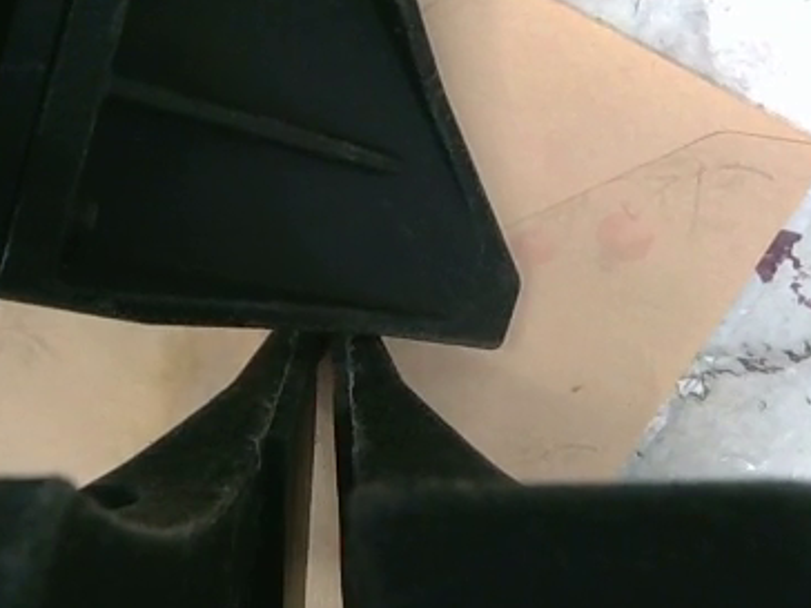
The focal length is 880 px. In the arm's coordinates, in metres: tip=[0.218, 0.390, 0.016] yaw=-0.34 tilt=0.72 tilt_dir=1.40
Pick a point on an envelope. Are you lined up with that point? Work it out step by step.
Envelope: at (645, 188)
Spot straight below the gripper: (332, 324)
Error right in the picture ≈ 0.052 m
Error up in the picture ≈ 0.024 m
Picture right, in the arm's axes = (cos(yaw), sin(yaw)) = (cos(-0.34), sin(-0.34)) = (0.943, -0.333)
Picture up, in the arm's axes = (-sin(yaw), cos(yaw)) = (0.333, 0.943)
Move = error right × picture right + error up × picture up = 0.052 × (0.943, -0.333) + 0.024 × (0.333, 0.943) = (0.057, 0.005) m
Target = tip + move = (0.218, 0.390) + (0.057, 0.005) = (0.275, 0.395) m
Length of the move = √(0.057² + 0.005²) = 0.057 m
Lined up (within 0.02 m)? 0.057 ≥ 0.02, so no
